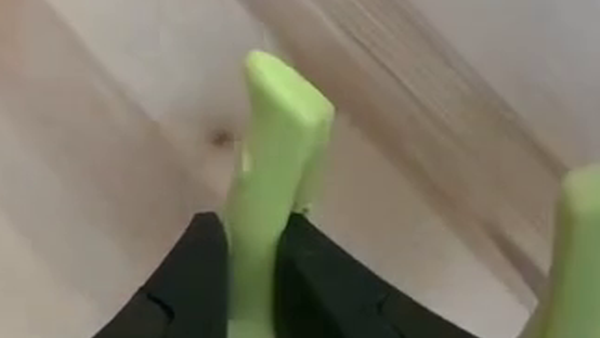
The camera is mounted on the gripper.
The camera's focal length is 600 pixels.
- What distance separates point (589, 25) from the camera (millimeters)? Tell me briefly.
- Seen from the camera, point (589, 25) lies at a depth of 127mm.
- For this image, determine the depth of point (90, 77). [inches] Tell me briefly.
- Measured from the camera, point (90, 77) is 5.1in away.
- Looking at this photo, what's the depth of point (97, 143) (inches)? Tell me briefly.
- Point (97, 143) sits 5.2in from the camera.
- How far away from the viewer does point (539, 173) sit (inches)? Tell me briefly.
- The distance from the camera to point (539, 173) is 5.2in.
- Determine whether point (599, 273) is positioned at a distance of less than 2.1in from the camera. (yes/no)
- no
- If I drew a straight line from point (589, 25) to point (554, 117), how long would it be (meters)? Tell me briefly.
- In the real scene, point (589, 25) and point (554, 117) are separated by 0.019m, point to point.
